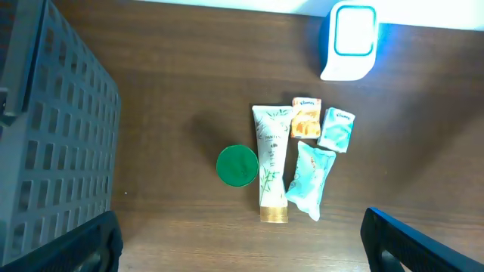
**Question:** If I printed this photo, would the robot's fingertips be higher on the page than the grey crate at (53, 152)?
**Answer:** No.

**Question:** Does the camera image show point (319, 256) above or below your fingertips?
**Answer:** Below.

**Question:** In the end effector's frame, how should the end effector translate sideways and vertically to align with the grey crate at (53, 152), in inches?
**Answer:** Left: 8 in / down: 2 in.

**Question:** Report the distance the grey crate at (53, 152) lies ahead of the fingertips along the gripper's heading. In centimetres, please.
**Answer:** 15 cm.

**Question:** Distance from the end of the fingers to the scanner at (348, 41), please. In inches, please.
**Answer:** 17 in.

